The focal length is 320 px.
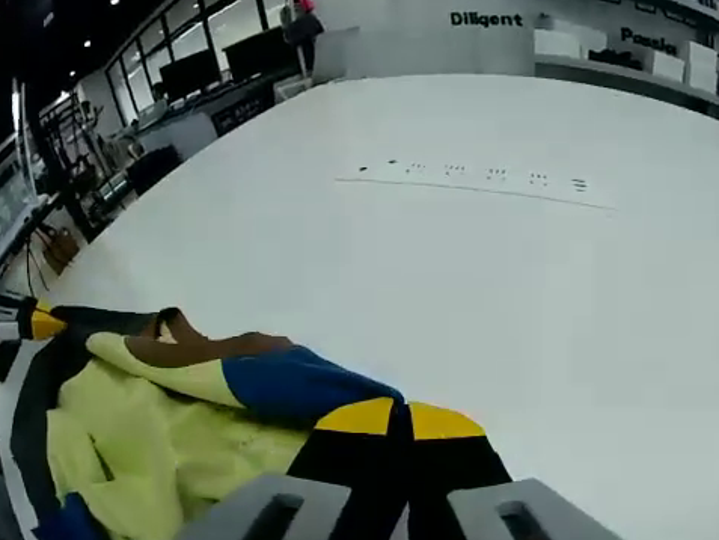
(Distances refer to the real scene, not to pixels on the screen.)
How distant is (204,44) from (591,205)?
15.345 ft

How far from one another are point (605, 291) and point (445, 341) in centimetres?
11.2

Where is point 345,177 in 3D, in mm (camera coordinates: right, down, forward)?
(-16, -102, 340)

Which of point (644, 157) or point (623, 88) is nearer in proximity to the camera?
point (644, 157)

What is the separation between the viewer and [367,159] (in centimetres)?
36.5

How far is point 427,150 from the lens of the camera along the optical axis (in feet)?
1.163

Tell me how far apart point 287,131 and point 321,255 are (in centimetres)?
39.3

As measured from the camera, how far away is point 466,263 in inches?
8.19

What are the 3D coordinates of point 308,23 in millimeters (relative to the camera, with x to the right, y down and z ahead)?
(-445, -1811, 1824)

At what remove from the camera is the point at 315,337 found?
192mm

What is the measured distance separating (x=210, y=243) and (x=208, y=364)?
0.633 ft

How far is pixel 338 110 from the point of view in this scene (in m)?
0.578

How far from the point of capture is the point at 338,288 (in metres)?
0.218

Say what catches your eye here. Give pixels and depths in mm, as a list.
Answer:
- garment [166, 436]: 123 mm

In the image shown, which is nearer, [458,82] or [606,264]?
[606,264]

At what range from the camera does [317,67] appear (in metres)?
1.986

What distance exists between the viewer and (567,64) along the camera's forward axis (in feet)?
3.847

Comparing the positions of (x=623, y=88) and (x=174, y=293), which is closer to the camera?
(x=174, y=293)
